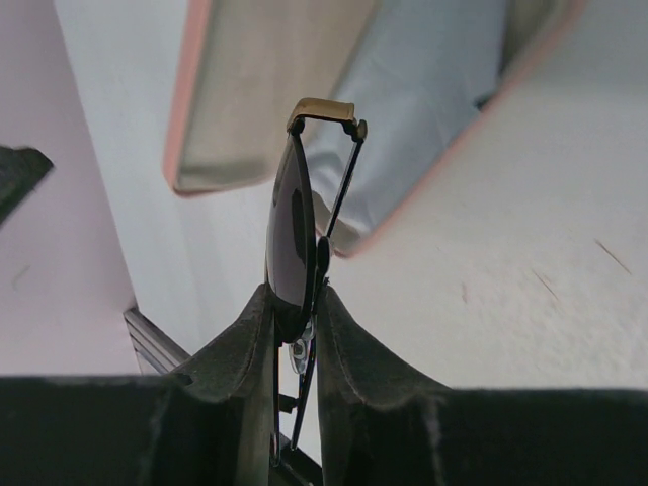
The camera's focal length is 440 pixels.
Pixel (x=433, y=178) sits 8.1 in from the camera.
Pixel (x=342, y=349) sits 3.5 in from the camera.
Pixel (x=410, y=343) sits 10.1 in from the camera.
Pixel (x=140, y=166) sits 17.0 in from the camera.
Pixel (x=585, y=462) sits 1.2 in from the camera.
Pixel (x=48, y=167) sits 7.5 in from the camera.
